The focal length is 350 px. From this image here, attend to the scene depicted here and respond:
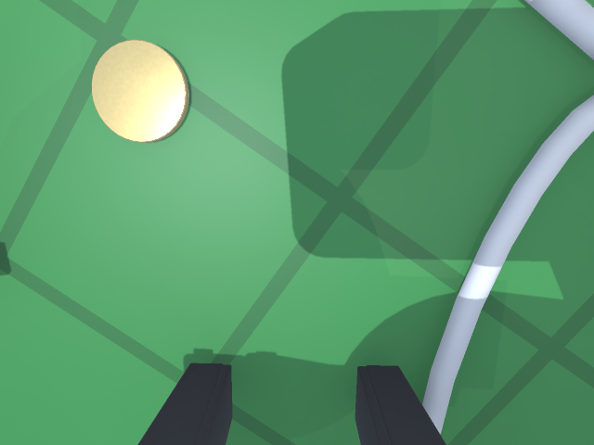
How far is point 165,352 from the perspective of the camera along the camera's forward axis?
0.087 m

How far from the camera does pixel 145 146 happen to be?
7.7 cm

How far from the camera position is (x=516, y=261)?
77mm

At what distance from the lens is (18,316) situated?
8.8 centimetres

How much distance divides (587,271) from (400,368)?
1.81 inches

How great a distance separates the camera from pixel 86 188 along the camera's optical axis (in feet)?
0.263

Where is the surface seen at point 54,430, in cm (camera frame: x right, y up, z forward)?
(-6.5, -5.6, 9.4)

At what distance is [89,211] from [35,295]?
0.087 feet

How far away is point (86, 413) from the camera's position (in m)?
0.092

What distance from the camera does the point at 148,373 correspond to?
88 millimetres

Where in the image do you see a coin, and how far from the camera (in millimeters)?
[140,91], 73 millimeters

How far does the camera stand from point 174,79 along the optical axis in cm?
7.2

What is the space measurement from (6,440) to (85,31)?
0.354 feet

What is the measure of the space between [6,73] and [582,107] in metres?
0.118

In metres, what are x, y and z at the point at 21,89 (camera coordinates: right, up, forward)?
(-0.060, 0.029, 0.077)

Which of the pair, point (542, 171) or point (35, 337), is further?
point (35, 337)
